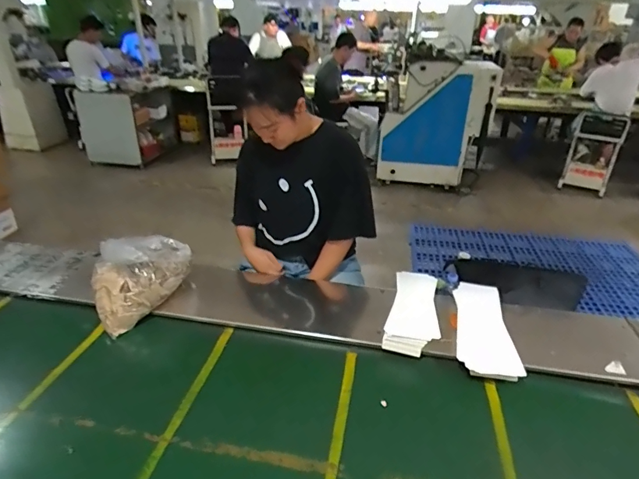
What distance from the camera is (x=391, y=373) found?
115.6 cm

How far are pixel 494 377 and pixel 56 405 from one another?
3.933ft

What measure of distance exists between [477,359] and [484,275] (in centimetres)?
40.9

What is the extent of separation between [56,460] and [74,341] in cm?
39.9

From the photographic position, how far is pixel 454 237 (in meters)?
2.14

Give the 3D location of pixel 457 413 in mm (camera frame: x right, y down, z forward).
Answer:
(354, 446, 1091)

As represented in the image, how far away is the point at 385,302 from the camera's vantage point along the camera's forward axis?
1397 millimetres

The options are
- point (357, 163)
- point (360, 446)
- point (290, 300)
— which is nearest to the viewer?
point (360, 446)

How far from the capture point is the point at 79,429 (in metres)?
0.94

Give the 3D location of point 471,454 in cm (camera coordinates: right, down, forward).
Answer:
(37.5, 53.3, 105.0)

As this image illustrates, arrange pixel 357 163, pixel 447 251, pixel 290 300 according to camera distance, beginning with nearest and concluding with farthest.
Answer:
pixel 357 163 < pixel 290 300 < pixel 447 251

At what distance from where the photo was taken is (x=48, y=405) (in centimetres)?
121.2

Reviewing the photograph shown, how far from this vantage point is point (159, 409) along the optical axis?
1.30 meters

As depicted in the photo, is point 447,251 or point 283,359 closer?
point 283,359

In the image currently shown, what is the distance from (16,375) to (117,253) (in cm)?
39.1

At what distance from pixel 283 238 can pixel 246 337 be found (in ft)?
1.33

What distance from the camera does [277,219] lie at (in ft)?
4.90

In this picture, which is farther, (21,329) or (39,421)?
(21,329)

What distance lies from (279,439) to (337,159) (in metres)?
0.87

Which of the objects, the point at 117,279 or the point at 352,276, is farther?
the point at 352,276

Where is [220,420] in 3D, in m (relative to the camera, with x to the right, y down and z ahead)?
(-0.276, 0.503, 1.191)

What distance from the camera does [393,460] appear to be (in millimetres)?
1116

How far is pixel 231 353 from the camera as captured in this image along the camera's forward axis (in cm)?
121.4
